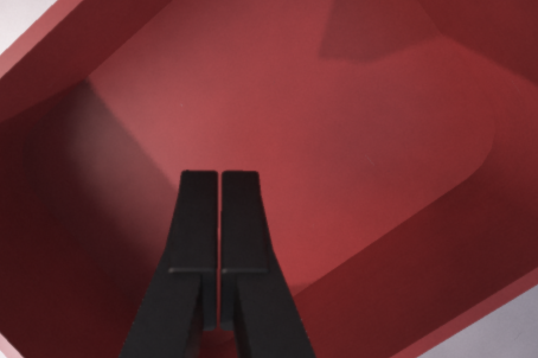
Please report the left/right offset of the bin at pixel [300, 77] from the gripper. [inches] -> right: 1.4in
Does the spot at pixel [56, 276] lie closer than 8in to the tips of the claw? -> yes
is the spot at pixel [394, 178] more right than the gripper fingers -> yes
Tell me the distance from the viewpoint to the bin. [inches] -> 7.3in
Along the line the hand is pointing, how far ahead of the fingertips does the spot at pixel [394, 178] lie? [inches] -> 2.2in
